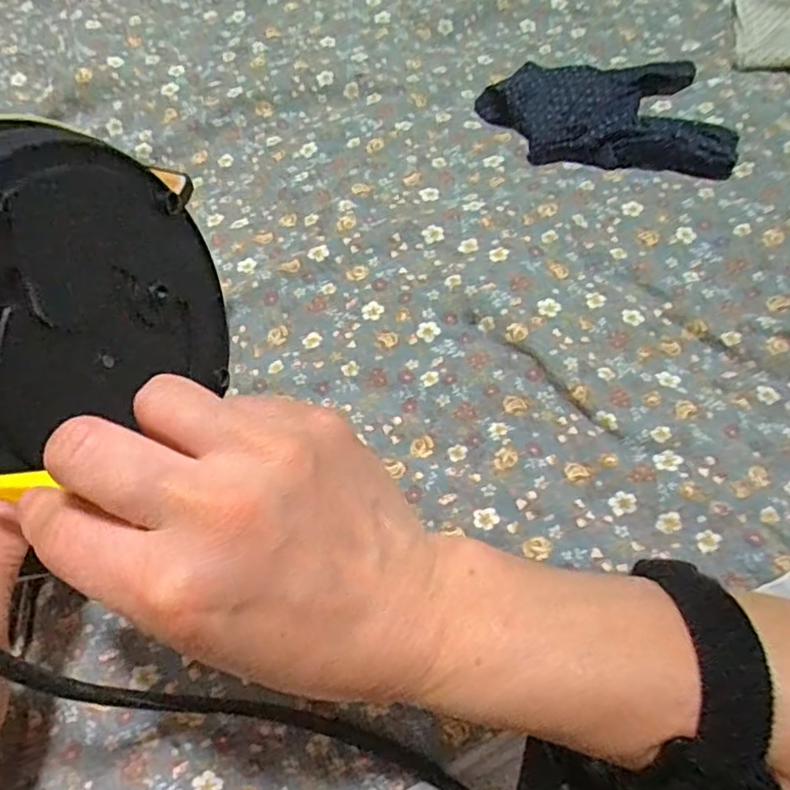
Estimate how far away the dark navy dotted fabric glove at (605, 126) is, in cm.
41.2
